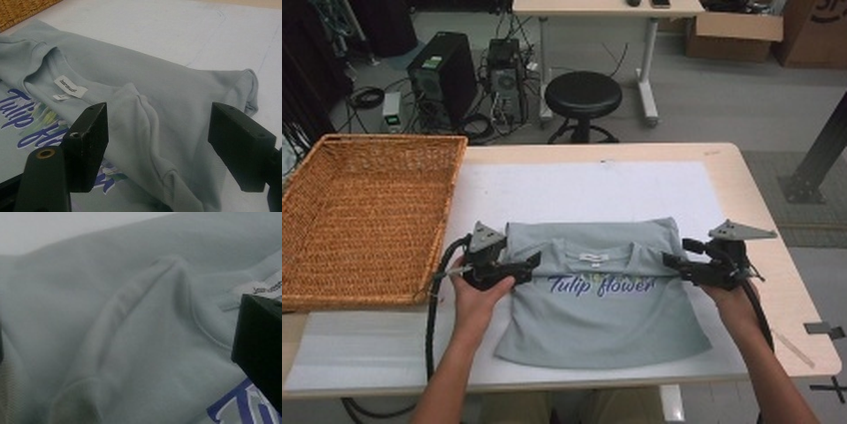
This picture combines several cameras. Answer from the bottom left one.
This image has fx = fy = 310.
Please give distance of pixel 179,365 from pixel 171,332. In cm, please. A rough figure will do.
approximately 2 centimeters

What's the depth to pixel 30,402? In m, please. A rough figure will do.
approximately 0.10 meters

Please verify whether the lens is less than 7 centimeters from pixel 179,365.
no

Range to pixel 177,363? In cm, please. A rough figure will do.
approximately 15 centimeters

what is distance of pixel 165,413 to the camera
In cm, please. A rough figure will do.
approximately 12 centimeters

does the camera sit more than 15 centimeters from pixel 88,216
yes

